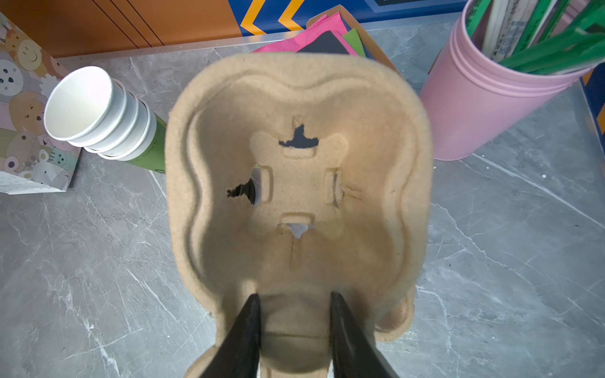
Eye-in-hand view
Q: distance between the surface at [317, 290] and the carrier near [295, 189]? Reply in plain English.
Around 0.054 m, point to point.

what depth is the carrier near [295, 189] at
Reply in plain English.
Somewhere near 0.128 m.

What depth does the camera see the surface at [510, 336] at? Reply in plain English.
It's roughly 0.244 m from the lens.

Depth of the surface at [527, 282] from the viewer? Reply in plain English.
About 0.254 m.

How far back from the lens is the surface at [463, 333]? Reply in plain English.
It's about 0.252 m away.

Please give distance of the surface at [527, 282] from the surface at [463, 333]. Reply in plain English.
That's roughly 0.096 m.

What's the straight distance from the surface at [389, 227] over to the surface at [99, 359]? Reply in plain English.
Around 0.468 m.

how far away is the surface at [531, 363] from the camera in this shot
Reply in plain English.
About 0.235 m.

